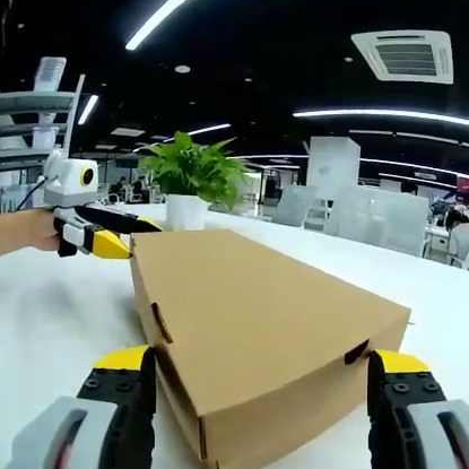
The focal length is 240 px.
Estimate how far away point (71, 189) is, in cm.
23.4
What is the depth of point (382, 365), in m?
0.084
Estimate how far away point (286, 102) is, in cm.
357.0
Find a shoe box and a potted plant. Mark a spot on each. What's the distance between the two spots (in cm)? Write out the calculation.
Shoe box: at (257, 309), depth ≈ 13.2 cm
Potted plant: at (191, 174), depth ≈ 68.9 cm
Difference across the image ≈ 31.6 cm
Depth difference = 68.9 - 13.2 = 55.7 cm
Total distance = sqrt(difference across the image^2 + depth difference^2) = sqrt(31.6^2 + 55.7^2) = 64.0 cm
